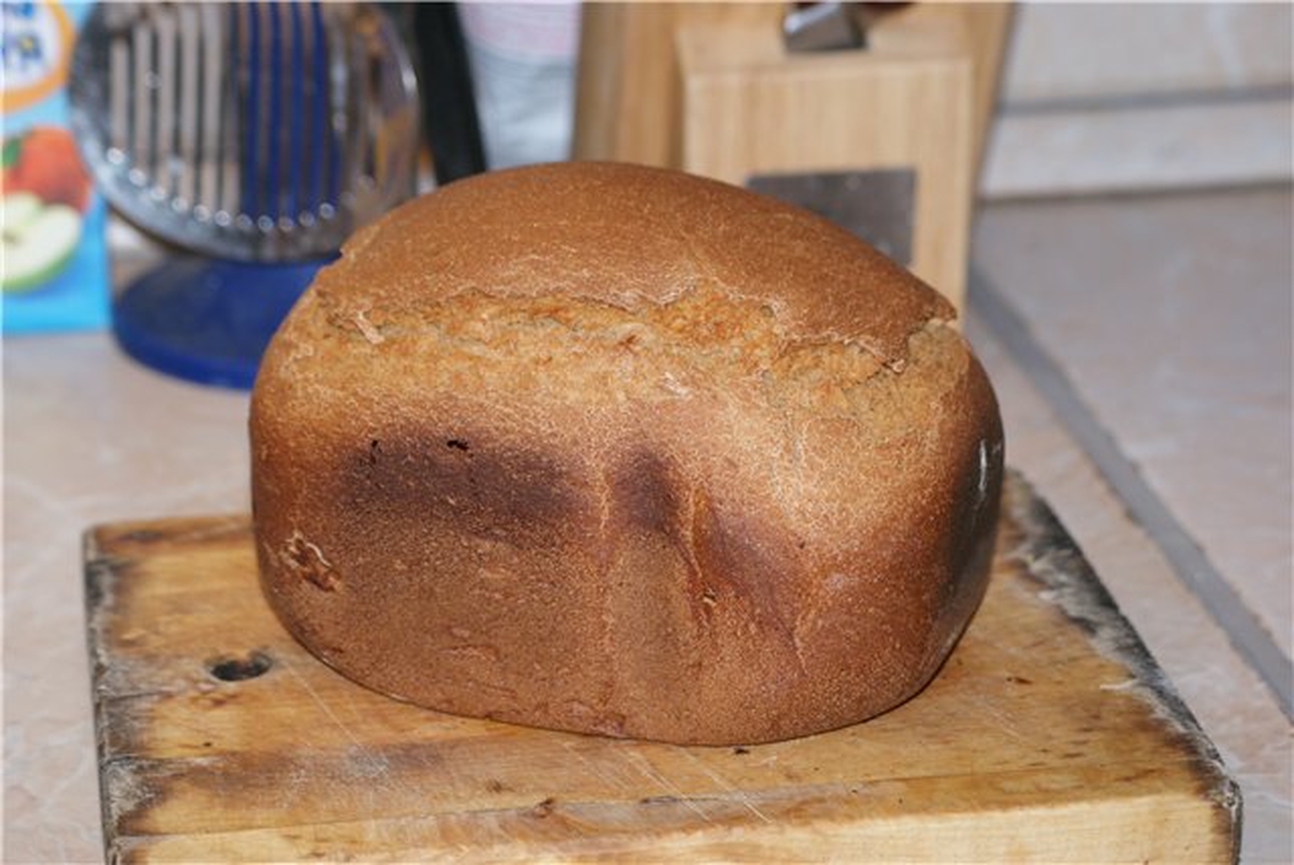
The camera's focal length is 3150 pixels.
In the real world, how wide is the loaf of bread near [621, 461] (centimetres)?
18.0 centimetres
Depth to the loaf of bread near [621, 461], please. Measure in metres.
0.741 metres
